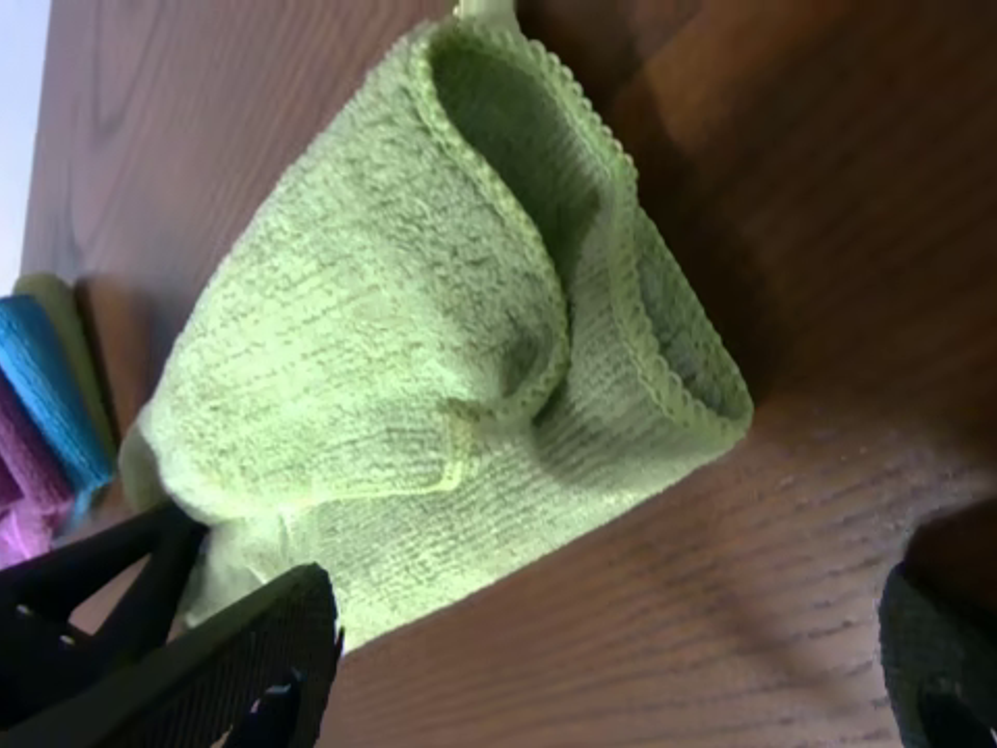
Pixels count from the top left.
To tow the blue cloth @ x=13, y=323 further from the centre of the photo, which side of it should the rope be tied to, right or left? -> left
Poking the blue cloth @ x=13, y=323 so it moves away from the image's vertical centre line: left or right side? -> right
If the purple cloth @ x=28, y=518 slid sideways at a constant speed, which way, left or right, would get it out of the photo sooner? -> left
